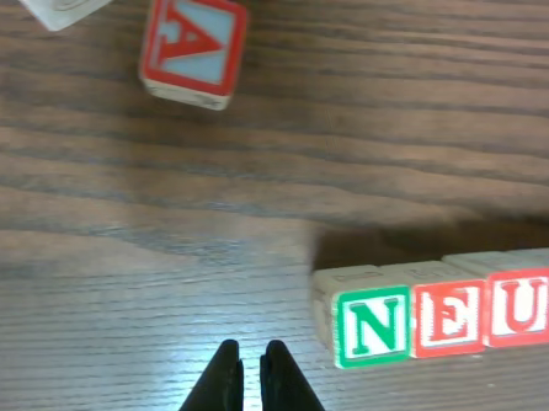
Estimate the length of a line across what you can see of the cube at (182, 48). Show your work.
Real size: about 3.0 cm
Edge pixels: (144, 41), (240, 59)
Size in the image = sqrt((240 - 144)^2 + (59 - 41)^2) = 98 px
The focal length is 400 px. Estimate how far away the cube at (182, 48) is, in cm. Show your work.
Depth = focal length * real size / size in the image = 400 * 3.0 / 98 = 12.2 cm
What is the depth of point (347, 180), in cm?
16.9
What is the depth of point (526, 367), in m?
0.194
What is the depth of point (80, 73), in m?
0.149
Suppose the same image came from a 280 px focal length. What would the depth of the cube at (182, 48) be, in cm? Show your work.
Depth = focal length * real size / size in the image = 280 * 3.0 / 98 = 8.6 cm
